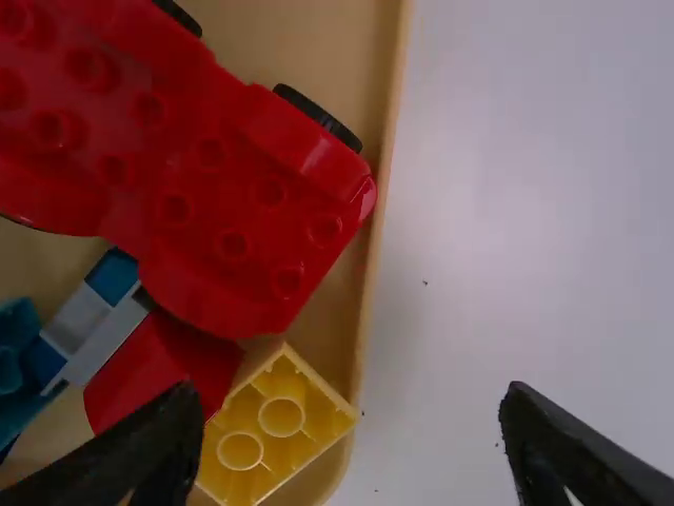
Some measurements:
Is the separation between the tray near x=381, y=194 and the tool tip below 1.7 inches?
no
How far must the end effector move forward until its tips are level with the yellow brick near x=276, y=423, in inches? Just the number.
0.5
What planar nudge makes the fingers point straight at the yellow brick near x=276, y=423, in inches? Just the number. Count right and up as positive.
(-0.8, -0.8)
